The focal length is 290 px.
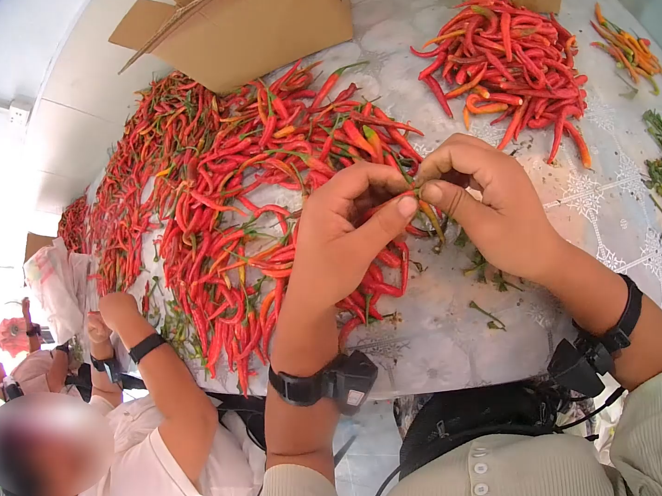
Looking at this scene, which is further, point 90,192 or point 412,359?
point 90,192

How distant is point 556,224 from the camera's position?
21.4 cm

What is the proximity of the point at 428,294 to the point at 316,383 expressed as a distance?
13.6 cm

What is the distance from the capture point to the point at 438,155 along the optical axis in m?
0.18

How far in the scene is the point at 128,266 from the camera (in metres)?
0.51

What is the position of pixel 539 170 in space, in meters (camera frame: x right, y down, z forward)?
(0.211, -0.083, 0.226)

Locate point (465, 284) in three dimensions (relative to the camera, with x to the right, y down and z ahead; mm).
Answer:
(129, 33, 249)

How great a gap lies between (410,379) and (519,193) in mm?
205

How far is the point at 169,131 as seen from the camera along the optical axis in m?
0.45

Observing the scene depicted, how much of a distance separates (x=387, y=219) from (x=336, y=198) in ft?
0.12

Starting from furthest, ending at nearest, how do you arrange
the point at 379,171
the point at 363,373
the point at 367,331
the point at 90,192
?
the point at 90,192
the point at 367,331
the point at 363,373
the point at 379,171

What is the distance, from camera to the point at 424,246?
26.9 cm

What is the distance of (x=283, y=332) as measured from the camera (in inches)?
8.82

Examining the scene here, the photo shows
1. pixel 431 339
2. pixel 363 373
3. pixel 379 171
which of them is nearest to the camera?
pixel 379 171

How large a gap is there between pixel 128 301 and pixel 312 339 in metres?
0.43

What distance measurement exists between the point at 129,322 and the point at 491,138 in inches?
23.52

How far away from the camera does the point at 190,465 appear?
0.31 meters

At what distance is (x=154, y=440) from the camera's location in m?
0.30

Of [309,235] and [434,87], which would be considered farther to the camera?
[434,87]

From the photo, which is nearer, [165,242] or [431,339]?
[431,339]

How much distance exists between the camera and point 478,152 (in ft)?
0.53

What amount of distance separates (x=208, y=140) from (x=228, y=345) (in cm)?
33.1

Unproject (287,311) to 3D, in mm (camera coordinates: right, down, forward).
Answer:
(-34, 50, 220)
